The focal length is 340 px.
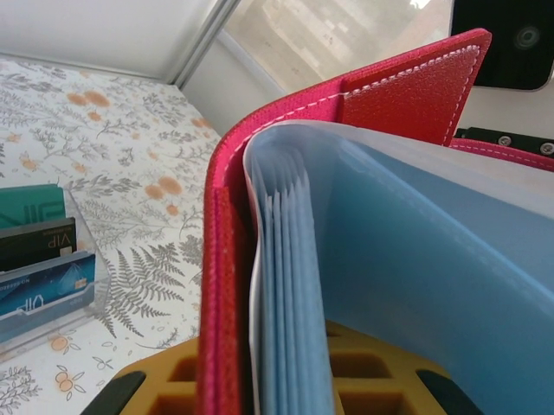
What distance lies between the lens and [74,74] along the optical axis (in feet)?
1.906

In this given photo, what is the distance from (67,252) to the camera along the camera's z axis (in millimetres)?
317

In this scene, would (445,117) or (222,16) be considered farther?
(222,16)

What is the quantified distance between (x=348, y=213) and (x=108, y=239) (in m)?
0.392

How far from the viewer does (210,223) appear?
2.50 inches

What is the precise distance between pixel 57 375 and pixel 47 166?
10.06 inches

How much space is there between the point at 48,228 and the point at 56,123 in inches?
9.91

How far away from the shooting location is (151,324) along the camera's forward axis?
0.370 metres

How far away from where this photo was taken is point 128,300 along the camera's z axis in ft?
1.219

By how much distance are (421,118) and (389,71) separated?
0.83 inches

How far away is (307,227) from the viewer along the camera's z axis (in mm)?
63

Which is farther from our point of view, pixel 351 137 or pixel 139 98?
pixel 139 98

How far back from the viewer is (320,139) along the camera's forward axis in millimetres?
77

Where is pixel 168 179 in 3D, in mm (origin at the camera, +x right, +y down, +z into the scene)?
(-173, -47, 562)

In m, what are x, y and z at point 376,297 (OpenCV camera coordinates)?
(0.026, 0.022, 0.084)

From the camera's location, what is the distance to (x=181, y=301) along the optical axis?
0.417 m

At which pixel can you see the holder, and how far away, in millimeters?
(227, 260), 59 millimeters

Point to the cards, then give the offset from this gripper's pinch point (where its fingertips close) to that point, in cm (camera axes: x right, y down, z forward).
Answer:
[37,258], offset (-20.7, 0.9, 20.0)

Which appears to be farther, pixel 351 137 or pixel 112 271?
pixel 112 271
